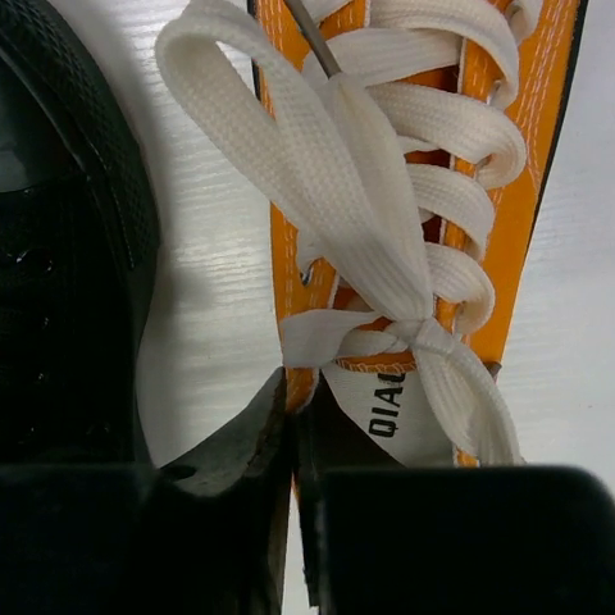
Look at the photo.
(1) If a printed copy of the photo were rotated by 180 degrees twice, where would the orange sneaker at [409, 297] be, left or right?
Solution: Right.
(2) Would a coin placed midway between the black shoe at [33, 237] and the orange sneaker at [409, 297] be on the right of the orange sneaker at [409, 297] in the photo?
Solution: No.
(3) Would nudging the camera rightward bring the black shoe at [33, 237] closer to the middle of the view?
Solution: No.
